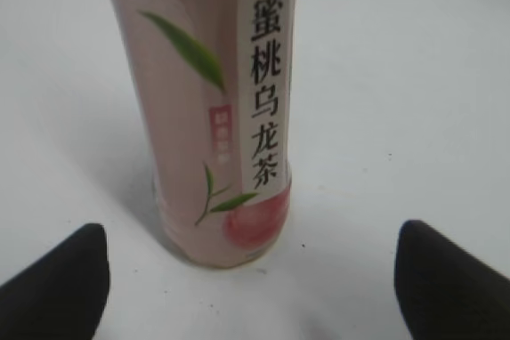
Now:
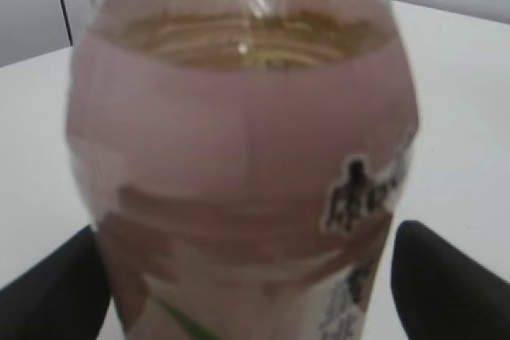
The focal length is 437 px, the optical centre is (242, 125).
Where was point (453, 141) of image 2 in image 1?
[414, 15]
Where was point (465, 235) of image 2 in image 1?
[411, 82]
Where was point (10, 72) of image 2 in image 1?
out of view
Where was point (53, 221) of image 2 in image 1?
[68, 82]
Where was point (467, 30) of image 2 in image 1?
out of view
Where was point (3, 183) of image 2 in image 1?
[21, 57]
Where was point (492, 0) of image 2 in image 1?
out of view
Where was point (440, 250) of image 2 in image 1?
on the gripper
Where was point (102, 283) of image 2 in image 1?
on the gripper
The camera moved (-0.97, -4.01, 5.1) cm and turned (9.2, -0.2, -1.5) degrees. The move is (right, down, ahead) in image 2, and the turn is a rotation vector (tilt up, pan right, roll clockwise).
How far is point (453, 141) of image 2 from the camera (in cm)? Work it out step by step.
In image 1: (414, 15)
Lens distortion: small
Corrected for the turn = (414, 15) rotated by (-9.2, 0.2, 1.5) degrees = (413, 92)
Parallax in y = 92 - 141 = -49 px
Pixels from centre = 92 - 125 = -33 px
Depth = (focal length × move down - pixels from centre × move ahead) / parallax = (437 × (-4.01) - (-33) × 5.1) / (-49) = (-1752.37 - (-168.3)) / (-49) = -1584.07 / (-49) = 32.3 cm
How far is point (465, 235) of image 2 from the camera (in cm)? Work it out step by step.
In image 1: (411, 82)
Lens distortion: small
Corrected for the turn = (411, 82) rotated by (-9.2, 0.2, 1.5) degrees = (413, 157)
Parallax in y = 157 - 235 = -78 px
Pixels from centre = 157 - 125 = 32 px
Depth = (focal length × move down - pixels from centre × move ahead) / parallax = (437 × (-4.01) - 32 × 5.1) / (-78) = (-1752.37 - 163.2) / (-78) = -1915.57 / (-78) = 24.6 cm
